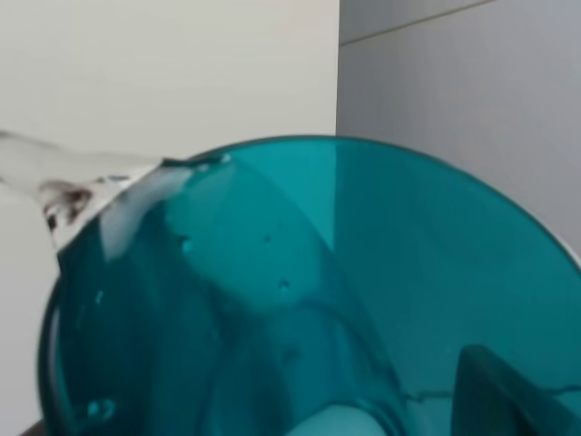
Looking at the surface at (253, 51) and the surface at (513, 133), what sits nearer the lens is the surface at (253, 51).
The estimated depth of the surface at (32, 398) from the camera is 22 cm.
In the real scene, the surface at (253, 51) and the surface at (513, 133) are separated by 27 cm, point to point.
From the viewpoint of this photo, the surface at (391, 47) is 60 cm away.
Straight-line distance, the surface at (32, 398) to the surface at (107, 78): 15 cm.
Of the surface at (11, 379) and the surface at (96, 144), the one farther from the camera is the surface at (96, 144).
